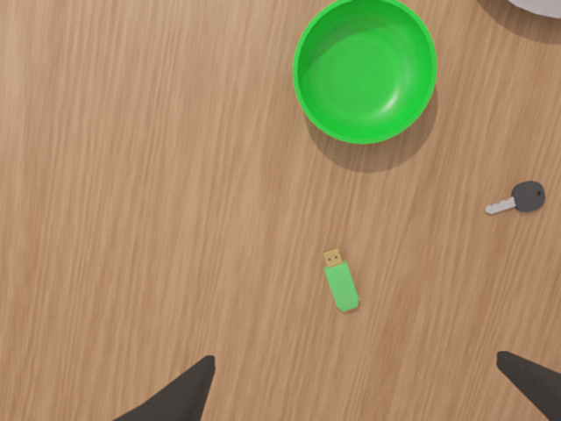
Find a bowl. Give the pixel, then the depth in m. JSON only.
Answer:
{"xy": [365, 69], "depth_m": 0.262}

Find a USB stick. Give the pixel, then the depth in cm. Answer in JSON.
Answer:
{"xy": [340, 281], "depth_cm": 28.0}

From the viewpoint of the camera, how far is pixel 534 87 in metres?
0.265

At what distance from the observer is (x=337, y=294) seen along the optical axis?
282 mm

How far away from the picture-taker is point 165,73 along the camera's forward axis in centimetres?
26.9

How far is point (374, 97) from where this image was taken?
265 mm

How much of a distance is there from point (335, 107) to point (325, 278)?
5.07 inches

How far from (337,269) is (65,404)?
253 millimetres

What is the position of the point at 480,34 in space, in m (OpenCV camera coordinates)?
(0.141, -0.124, 0.261)

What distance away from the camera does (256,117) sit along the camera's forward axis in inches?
10.72

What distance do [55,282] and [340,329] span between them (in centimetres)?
22.9

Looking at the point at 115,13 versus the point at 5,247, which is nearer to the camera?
the point at 115,13

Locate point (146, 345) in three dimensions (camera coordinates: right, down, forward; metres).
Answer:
(-0.108, 0.109, 0.299)

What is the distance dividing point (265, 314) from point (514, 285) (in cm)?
19.5

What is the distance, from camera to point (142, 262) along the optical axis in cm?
29.0

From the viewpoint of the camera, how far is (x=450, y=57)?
263 millimetres

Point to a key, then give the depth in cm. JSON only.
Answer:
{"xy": [521, 198], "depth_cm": 27.3}

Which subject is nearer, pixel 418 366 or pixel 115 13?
pixel 115 13

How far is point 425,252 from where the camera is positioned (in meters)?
0.284
